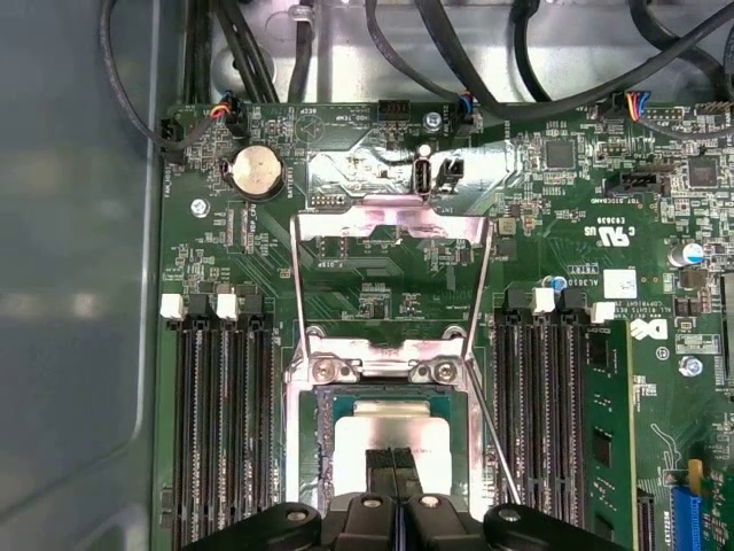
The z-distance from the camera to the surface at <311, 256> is 183 millimetres.
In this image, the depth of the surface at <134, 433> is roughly 168 millimetres.
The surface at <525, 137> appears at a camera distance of 185 millimetres.
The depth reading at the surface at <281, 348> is 179 millimetres.
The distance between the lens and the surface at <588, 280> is 181 millimetres.
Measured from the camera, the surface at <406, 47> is 204 millimetres away.
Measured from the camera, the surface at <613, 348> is 154 millimetres away.
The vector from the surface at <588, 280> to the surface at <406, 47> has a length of 129 millimetres.
